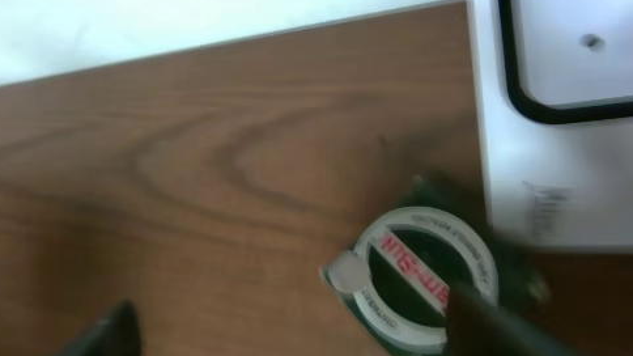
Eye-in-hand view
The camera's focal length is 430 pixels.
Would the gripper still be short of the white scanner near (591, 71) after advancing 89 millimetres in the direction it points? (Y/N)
N
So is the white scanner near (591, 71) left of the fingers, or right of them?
right
